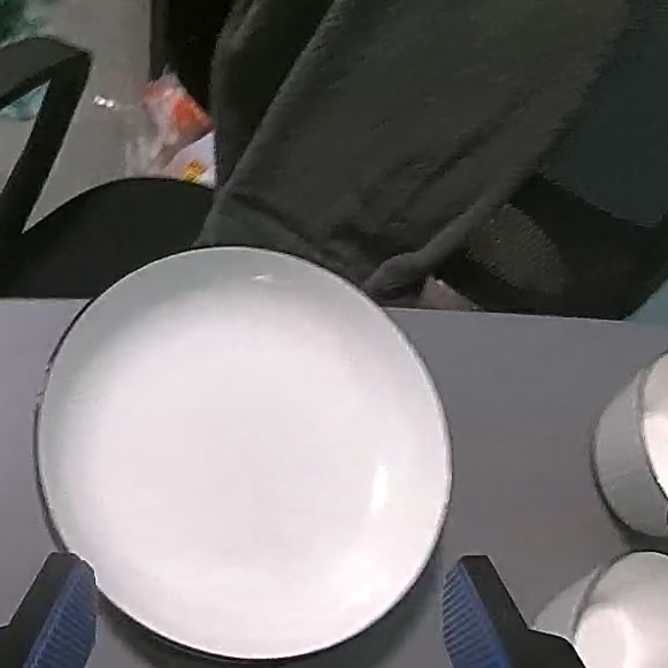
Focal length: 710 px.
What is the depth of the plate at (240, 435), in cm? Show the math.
Real size ≈ 17.7 cm
Edges: (107, 291), (381, 615)
Size in pixels = √((381 − 107)² + (615 − 291)²) = 424 px
Depth = focal length × real size ÷ size in pixels = 710 × 17.7 ÷ 424 = 29.6 cm
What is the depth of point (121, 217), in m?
0.61
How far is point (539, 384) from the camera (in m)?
0.40
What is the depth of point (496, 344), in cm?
39.7
